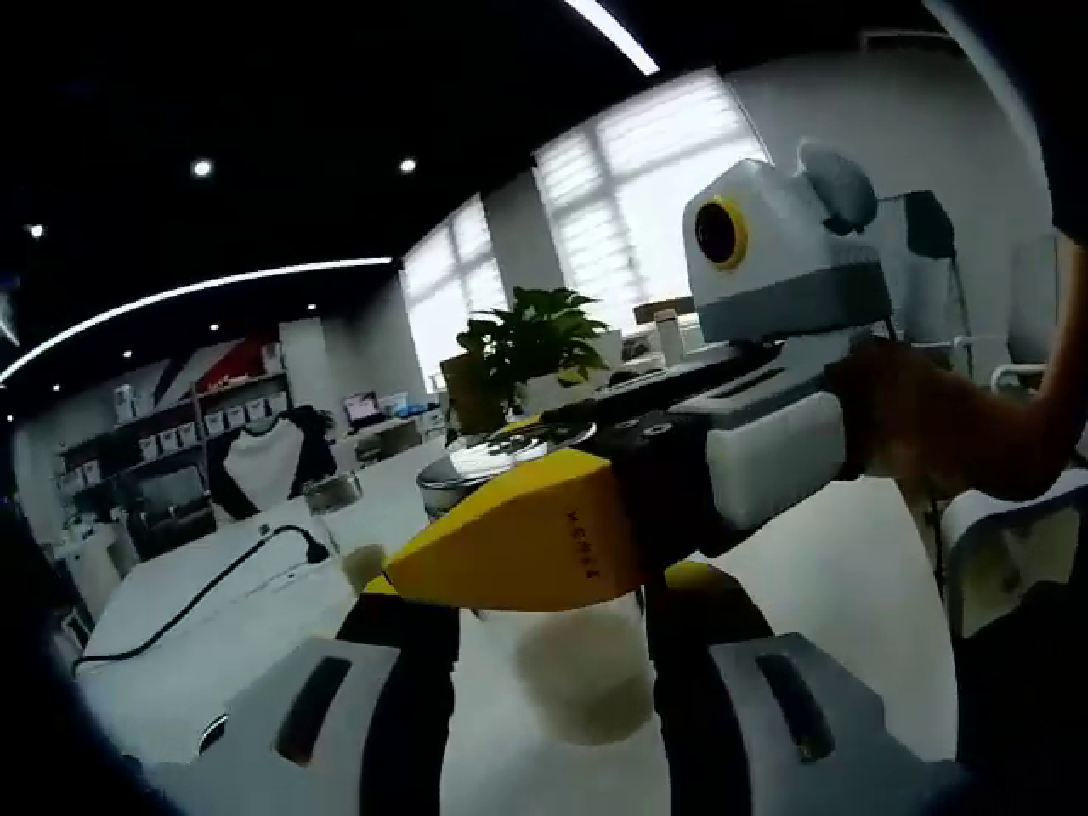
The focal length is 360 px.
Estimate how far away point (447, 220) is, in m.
3.290
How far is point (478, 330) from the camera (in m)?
0.900
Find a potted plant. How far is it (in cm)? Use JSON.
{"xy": [522, 344], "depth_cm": 88.2}
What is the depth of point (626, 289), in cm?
240.7
